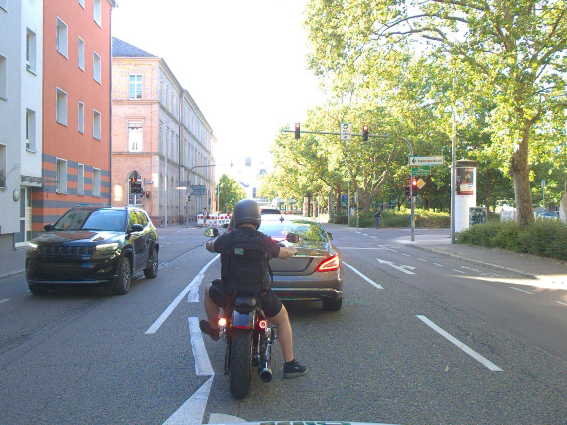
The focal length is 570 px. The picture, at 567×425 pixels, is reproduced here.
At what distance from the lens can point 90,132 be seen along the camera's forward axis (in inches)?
1080

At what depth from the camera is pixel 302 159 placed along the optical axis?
72329mm

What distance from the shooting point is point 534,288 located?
12.2 meters

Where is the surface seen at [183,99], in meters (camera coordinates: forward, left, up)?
(60.47, 10.64, 11.46)

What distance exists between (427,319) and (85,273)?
6.16m

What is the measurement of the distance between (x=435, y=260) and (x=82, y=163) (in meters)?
16.5

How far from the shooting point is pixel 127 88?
157ft

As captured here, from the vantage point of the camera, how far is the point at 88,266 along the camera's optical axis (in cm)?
1031

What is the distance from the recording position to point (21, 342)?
22.6 ft

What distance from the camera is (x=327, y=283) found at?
792cm

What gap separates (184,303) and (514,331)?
5.10m

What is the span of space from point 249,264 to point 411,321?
407 centimetres

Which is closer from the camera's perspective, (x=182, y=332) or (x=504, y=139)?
(x=182, y=332)

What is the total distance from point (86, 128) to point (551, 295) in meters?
22.1

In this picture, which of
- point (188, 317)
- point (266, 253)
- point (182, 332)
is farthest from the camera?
point (188, 317)

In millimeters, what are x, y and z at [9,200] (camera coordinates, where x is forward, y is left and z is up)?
(18702, 9012, 389)

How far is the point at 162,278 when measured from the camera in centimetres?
1319

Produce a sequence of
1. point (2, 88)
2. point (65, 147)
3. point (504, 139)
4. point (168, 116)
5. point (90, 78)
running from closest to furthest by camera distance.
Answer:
point (2, 88)
point (504, 139)
point (65, 147)
point (90, 78)
point (168, 116)

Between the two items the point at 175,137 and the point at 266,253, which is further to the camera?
the point at 175,137

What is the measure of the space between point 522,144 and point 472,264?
562 cm

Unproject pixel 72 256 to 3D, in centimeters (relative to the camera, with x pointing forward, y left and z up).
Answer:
(1037, 384, -76)

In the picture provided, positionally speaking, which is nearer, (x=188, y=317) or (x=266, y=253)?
(x=266, y=253)

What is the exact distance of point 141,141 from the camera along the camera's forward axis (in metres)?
48.6
